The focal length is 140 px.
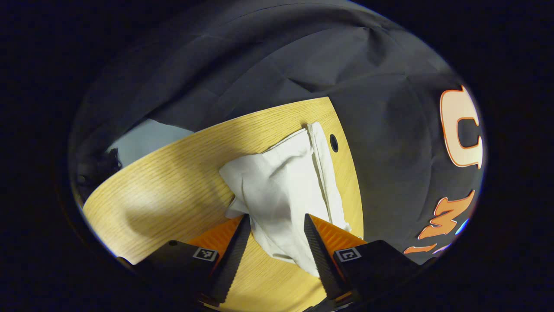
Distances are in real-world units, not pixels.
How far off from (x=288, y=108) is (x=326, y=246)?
254mm

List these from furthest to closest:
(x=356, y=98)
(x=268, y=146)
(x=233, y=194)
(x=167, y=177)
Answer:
(x=356, y=98) → (x=268, y=146) → (x=233, y=194) → (x=167, y=177)

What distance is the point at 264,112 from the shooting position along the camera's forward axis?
0.678 feet

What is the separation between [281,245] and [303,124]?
0.259 metres

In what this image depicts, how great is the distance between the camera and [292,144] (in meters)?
0.234

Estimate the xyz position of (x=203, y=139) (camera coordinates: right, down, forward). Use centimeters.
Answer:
(-8.0, -2.3, 13.5)

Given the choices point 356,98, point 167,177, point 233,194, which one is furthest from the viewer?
point 356,98

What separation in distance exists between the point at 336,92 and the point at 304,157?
1.434 feet

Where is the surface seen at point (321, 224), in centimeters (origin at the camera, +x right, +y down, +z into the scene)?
(4.3, 7.1, 11.1)

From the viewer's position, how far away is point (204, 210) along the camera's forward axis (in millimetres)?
121

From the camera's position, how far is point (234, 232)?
0.096 metres

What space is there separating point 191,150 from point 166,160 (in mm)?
30

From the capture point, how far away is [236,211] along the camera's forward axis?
0.139 m

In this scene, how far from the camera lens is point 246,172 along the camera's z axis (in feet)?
0.511

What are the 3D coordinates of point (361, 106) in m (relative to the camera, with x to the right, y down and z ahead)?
(0.339, -0.231, 0.441)

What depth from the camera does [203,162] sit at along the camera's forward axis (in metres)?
0.131

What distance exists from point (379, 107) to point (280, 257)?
0.590 metres

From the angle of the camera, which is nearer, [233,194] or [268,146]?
[233,194]

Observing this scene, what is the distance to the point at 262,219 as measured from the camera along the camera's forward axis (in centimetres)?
15.1

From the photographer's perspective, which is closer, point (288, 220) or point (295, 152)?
point (288, 220)

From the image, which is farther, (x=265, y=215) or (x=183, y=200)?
(x=265, y=215)

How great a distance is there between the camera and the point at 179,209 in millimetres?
103
